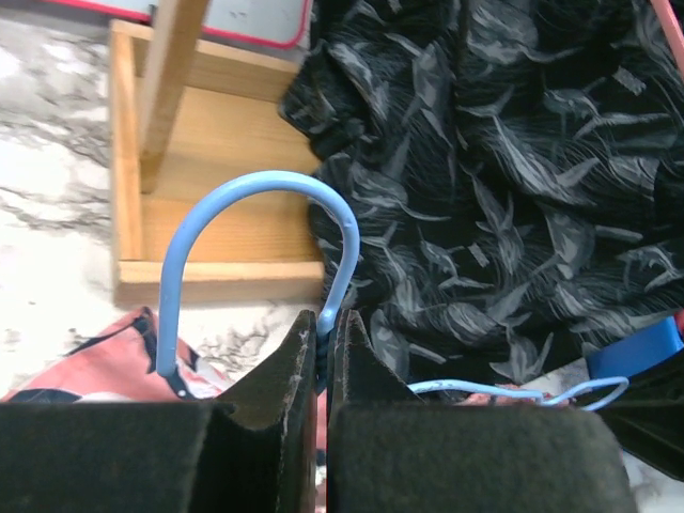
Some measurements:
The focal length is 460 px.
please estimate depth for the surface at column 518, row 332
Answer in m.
0.346 meters.
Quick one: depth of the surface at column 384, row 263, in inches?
16.5 inches.
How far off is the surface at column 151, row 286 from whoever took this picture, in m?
0.327 meters.
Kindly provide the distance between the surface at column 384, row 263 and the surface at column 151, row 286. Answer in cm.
19.6 centimeters.
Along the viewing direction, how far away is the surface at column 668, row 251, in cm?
27.9 centimeters.
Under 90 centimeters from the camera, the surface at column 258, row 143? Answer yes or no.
Yes.
